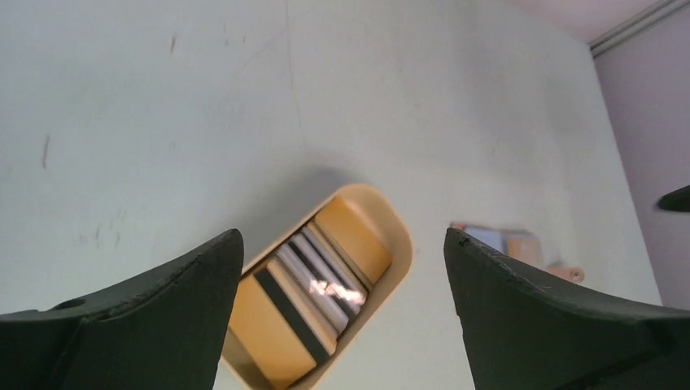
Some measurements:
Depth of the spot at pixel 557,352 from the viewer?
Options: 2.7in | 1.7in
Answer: 2.7in
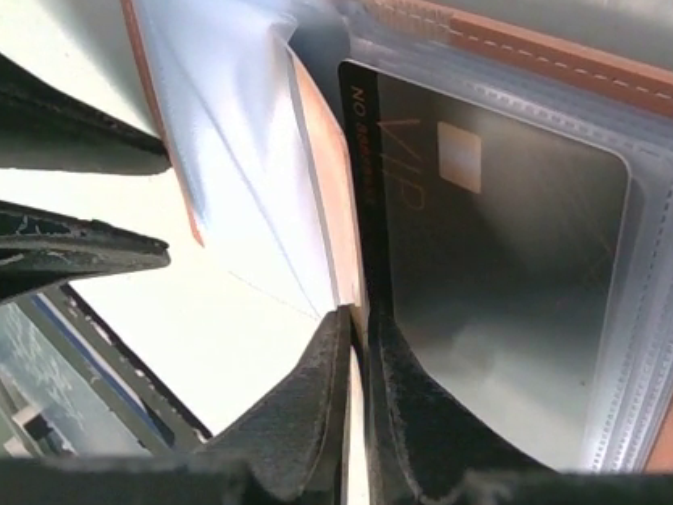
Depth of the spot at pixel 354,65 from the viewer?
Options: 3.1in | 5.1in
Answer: 5.1in
